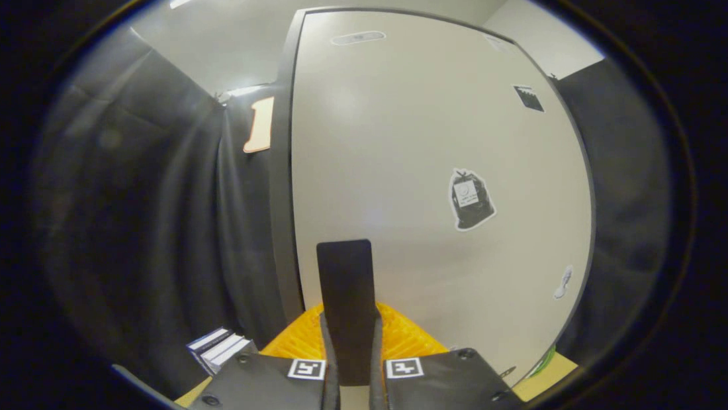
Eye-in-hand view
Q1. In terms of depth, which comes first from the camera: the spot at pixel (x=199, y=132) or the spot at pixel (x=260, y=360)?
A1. the spot at pixel (x=260, y=360)

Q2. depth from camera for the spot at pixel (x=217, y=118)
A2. 0.717 m

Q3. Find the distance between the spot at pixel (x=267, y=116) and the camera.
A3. 0.699 m

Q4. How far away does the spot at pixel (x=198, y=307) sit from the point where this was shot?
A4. 0.494 m

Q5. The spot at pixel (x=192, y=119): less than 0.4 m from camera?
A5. no

